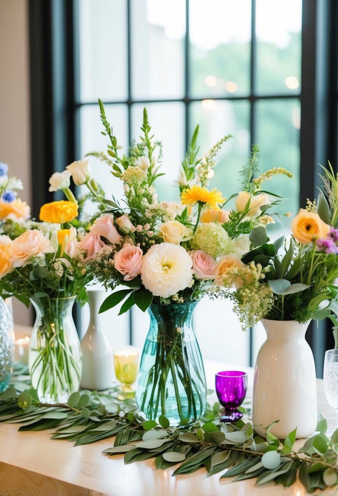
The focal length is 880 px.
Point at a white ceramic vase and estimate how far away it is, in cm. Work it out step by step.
Pixel: (285, 381)
Endpoints: (284, 321), (285, 437)
Size in pixels = sqrt((285 - 284)**2 + (437 - 321)**2) = 116 px
True size ~ 18.9 cm
Distance = focal length * true size / size in pixels = 880 * 18.9 / 116 = 143.4 cm
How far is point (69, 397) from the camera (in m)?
1.62
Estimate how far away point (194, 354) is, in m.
1.52
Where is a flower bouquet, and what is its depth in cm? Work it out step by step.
Pixel: (169, 259)
Endpoints: (144, 110), (172, 423)
Size in pixels = sqrt((172 - 144)**2 + (423 - 110)**2) = 314 px
True size ~ 52.3 cm
Distance = focal length * true size / size in pixels = 880 * 52.3 / 314 = 146.6 cm
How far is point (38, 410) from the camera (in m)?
1.59
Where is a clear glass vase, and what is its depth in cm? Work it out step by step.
Pixel: (171, 367)
Endpoints: (170, 305), (173, 425)
Size in pixels = sqrt((173 - 170)**2 + (425 - 305)**2) = 120 px
True size ~ 20.5 cm
Distance = focal length * true size / size in pixels = 880 * 20.5 / 120 = 150.3 cm
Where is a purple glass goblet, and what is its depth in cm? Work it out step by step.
Pixel: (231, 393)
Endpoints: (231, 370), (231, 421)
Size in pixels = 421 - 370 = 51 px
True size ~ 8.9 cm
Distance = focal length * true size / size in pixels = 880 * 8.9 / 51 = 153.6 cm
